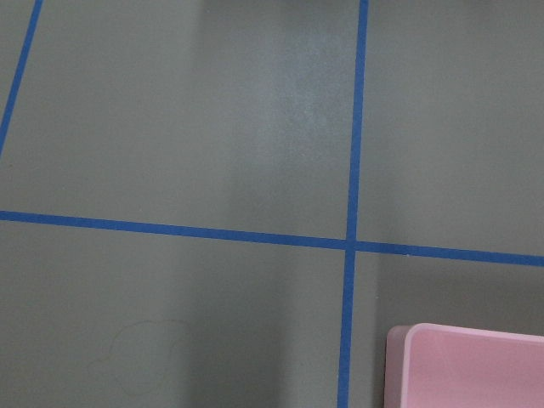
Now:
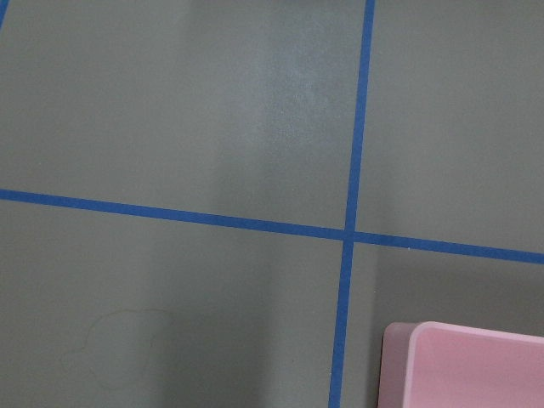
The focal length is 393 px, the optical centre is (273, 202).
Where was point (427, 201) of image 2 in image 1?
[423, 209]
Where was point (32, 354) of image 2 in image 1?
[62, 364]
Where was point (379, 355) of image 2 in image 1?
[383, 357]
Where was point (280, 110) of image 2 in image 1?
[282, 130]
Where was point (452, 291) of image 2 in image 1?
[451, 294]
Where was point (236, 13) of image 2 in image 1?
[238, 41]
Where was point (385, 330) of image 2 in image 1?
[387, 334]
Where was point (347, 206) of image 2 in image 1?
[348, 217]
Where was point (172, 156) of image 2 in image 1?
[183, 177]
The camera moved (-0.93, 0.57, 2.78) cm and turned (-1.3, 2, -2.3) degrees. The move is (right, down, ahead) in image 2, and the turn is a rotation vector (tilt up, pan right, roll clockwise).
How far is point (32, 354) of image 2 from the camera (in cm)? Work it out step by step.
In image 1: (62, 364)
Lens distortion: small
Without the rotation = (62, 364) rotated by (1.3, -2, 2.3) degrees = (40, 348)
Shift in x = 40 - 32 = 8 px, too small to triangulate
Estimated depth: about 35.8 cm
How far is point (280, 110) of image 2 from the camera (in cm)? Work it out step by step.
In image 1: (282, 130)
Lens distortion: small
Without the rotation = (282, 130) rotated by (1.3, -2, 2.3) degrees = (271, 121)
Shift in y = 121 - 110 = 11 px
Pixels from centre = 121 - 202 = -81 px
Depth = (focal length * move down - pixels from centre * move ahead) / shift = (393 * 0.57 - (-81) * 2.78) / 11 = (224.01 - (-225.18)) / 11 = 449.19 / 11 = 40.8 cm
